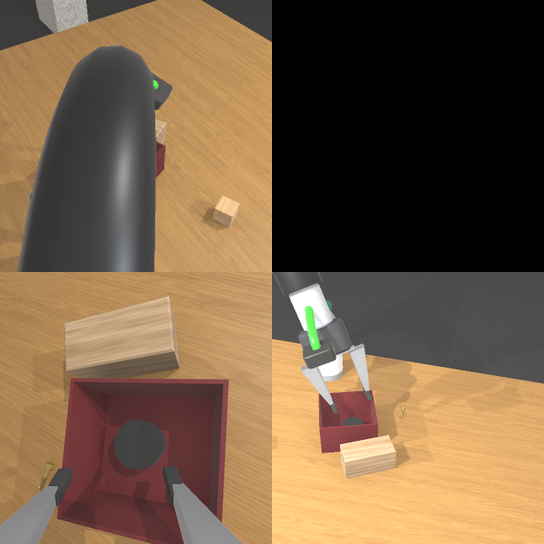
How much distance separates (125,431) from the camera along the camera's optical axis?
0.174m

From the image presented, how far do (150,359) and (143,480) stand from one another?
0.110 meters

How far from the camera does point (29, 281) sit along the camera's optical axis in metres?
0.259

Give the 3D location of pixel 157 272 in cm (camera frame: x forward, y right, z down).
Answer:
(20.9, 2.2, -13.8)

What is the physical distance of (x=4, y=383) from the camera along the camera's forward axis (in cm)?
25.6

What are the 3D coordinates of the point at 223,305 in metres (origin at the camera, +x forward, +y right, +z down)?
(0.187, 0.080, -0.093)

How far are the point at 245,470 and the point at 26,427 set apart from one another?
232mm

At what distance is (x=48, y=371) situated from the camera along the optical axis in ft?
0.778

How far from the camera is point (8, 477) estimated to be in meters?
0.240

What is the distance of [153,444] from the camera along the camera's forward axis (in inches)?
6.55

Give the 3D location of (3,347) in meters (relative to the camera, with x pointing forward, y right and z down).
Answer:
(0.262, -0.172, -0.078)

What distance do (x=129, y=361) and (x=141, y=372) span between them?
0.110 feet

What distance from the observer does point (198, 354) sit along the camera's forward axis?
0.622ft

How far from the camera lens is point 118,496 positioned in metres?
0.188

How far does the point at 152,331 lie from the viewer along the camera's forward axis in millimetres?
154

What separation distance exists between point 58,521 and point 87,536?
0.122ft

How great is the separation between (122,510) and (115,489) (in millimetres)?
38
